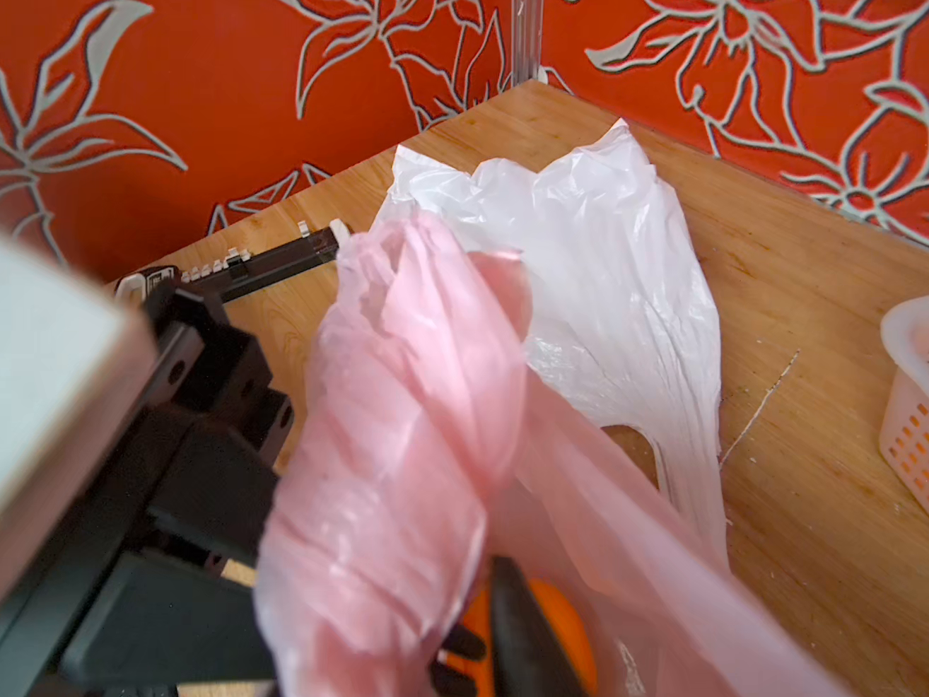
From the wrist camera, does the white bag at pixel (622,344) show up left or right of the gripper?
right
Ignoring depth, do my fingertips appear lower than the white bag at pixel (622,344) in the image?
yes
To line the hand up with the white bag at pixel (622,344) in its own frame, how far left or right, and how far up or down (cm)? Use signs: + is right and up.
[16.0, -11.0]
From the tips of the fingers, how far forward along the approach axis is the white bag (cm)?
28.3
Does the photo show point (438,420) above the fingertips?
yes
